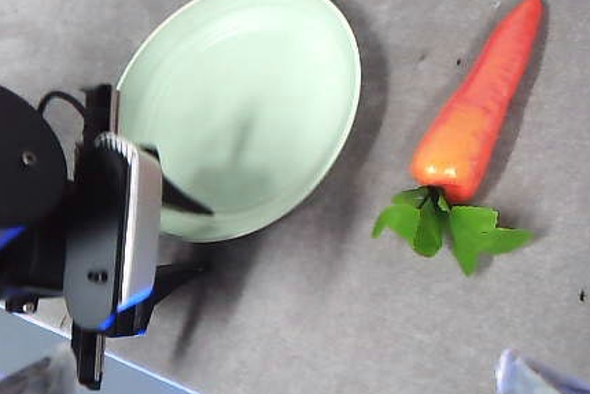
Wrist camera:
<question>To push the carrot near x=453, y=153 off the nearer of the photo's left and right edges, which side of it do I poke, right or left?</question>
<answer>left</answer>
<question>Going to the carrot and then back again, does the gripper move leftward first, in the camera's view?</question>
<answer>no</answer>
